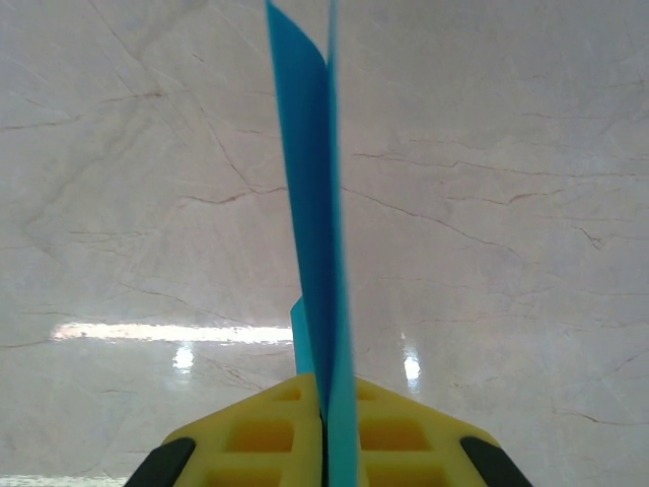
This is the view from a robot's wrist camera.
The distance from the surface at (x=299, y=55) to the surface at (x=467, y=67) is 7.6 centimetres.
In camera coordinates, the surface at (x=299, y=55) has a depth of 17.0 centimetres.
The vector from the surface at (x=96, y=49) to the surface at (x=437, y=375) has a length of 22.7 centimetres.
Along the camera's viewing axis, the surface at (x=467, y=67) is 17.8 centimetres out.
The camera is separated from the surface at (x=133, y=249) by 18.7 centimetres.
